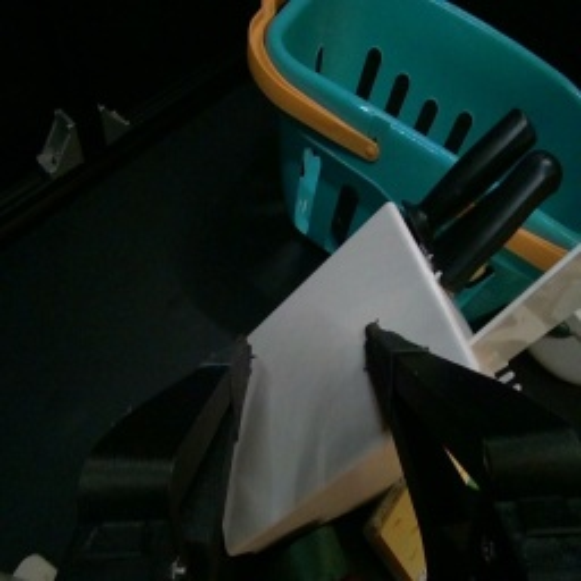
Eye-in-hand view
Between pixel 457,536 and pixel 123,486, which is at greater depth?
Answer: It would be pixel 457,536.
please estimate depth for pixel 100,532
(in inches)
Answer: About 2.8 in from the camera.
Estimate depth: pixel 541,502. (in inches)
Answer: About 2.7 in from the camera.
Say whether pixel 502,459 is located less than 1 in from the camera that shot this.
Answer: No.
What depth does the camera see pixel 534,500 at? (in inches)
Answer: Looks like 2.7 in.
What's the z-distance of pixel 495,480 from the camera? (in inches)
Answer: Somewhere near 2.7 in.
